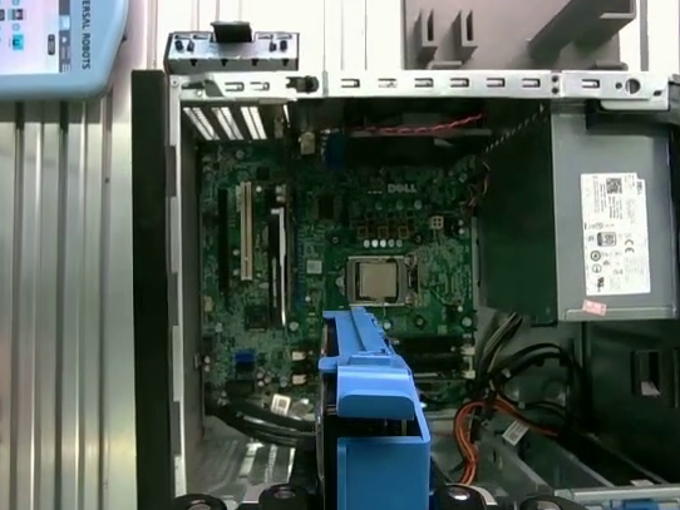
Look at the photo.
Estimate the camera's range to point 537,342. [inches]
18.2 in.
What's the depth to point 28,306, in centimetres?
Approximately 44.8 cm.
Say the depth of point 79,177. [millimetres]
The depth is 456 mm.
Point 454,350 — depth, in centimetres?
Estimated at 44.2 cm.
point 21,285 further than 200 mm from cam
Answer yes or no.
yes
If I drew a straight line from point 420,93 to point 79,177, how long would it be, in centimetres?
Somewhere around 33.1 cm.
